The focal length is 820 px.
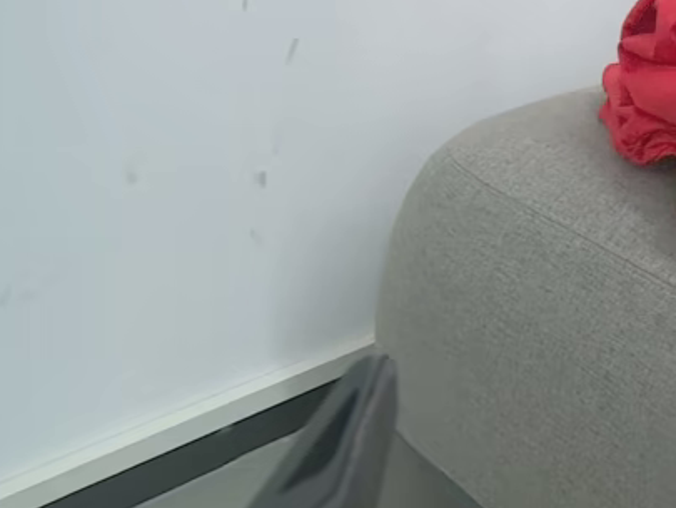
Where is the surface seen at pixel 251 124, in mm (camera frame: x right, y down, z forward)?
(-58, -92, 642)

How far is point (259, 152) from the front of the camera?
2.156 feet

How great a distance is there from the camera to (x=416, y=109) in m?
0.725

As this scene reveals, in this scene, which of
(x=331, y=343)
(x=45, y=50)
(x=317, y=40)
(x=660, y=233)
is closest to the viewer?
(x=660, y=233)

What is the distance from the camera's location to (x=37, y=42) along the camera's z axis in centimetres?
54.3

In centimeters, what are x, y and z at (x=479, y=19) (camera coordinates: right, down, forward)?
(12.4, -20.3, 72.3)

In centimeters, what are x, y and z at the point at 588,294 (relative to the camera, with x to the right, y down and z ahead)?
(14.3, 2.2, 45.4)

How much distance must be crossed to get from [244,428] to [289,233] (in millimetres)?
182

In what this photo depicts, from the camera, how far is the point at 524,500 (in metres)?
0.511

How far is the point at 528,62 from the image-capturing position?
776mm

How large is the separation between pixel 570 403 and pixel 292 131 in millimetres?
317

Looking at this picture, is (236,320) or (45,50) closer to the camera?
(45,50)

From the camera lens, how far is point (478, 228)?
520 mm

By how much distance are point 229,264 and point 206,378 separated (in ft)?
0.337

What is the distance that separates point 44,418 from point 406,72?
38.4 cm

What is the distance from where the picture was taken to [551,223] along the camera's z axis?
1.591 feet

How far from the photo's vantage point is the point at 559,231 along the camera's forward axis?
1.571 feet

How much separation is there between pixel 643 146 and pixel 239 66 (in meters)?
0.293

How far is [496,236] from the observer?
0.509 meters

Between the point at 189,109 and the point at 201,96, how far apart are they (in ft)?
0.040

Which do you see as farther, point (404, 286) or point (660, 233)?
point (404, 286)

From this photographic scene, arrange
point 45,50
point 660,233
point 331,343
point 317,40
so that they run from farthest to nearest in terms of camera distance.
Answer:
point 331,343 > point 317,40 > point 45,50 > point 660,233
